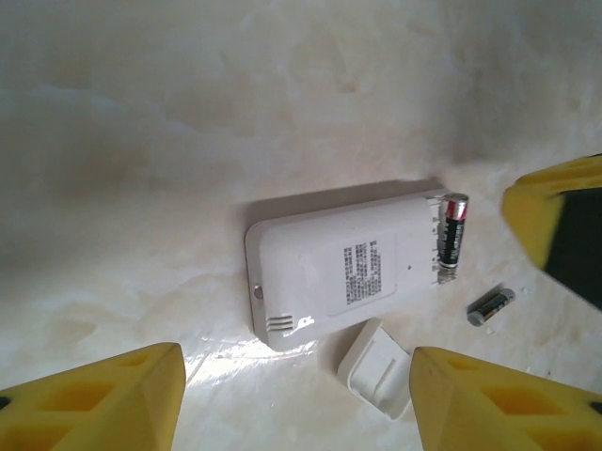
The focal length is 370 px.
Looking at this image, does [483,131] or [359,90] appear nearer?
[359,90]

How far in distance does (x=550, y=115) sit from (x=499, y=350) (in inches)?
7.02

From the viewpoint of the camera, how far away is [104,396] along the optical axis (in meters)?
0.070

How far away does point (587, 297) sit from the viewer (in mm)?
150

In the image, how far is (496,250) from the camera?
9.91 inches

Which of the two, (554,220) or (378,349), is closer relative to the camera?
(554,220)

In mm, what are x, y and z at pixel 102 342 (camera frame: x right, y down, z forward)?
(-66, 39, 126)

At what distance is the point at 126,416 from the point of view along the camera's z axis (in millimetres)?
64

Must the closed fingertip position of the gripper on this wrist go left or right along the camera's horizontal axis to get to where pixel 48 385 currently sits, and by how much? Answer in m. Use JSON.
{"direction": "left", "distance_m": 0.047}

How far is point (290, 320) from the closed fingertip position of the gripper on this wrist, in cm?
5.2

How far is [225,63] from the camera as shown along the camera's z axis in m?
0.136

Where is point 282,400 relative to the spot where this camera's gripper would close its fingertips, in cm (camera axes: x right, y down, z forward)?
(-0.6, 4.5, 7.7)

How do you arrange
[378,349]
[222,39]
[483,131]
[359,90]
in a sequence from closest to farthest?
1. [222,39]
2. [359,90]
3. [378,349]
4. [483,131]

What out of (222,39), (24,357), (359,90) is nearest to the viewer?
(24,357)

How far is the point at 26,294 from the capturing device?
0.113m

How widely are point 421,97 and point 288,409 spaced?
17.1 cm

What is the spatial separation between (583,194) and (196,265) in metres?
0.151

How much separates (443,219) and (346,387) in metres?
0.103

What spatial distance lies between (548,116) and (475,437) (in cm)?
28.2

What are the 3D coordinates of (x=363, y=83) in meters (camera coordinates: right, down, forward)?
(0.032, -0.068, 0.172)

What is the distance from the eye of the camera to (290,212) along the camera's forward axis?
0.160m

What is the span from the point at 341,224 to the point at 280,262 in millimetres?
31

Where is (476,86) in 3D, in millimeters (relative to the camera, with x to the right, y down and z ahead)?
(108, -84, 218)

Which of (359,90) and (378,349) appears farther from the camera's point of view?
(378,349)

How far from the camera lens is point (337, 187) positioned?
172 mm

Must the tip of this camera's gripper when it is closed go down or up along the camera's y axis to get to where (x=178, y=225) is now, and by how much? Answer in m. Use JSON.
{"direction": "up", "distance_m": 0.035}

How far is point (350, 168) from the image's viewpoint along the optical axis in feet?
0.573
